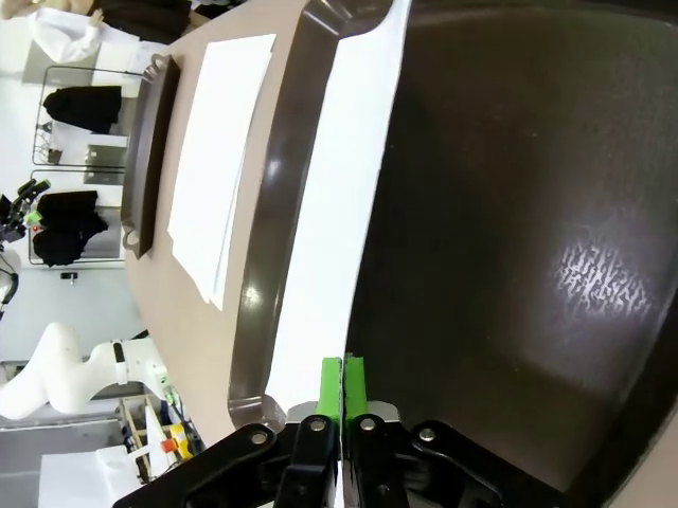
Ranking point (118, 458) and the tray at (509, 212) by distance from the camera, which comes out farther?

point (118, 458)

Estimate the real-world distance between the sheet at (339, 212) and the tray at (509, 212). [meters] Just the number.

0.111

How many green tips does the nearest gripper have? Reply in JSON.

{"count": 2}

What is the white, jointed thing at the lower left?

It is a robot arm.

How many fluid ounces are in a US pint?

16 fluid ounces

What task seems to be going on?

Handling a white sheet in a brown tray

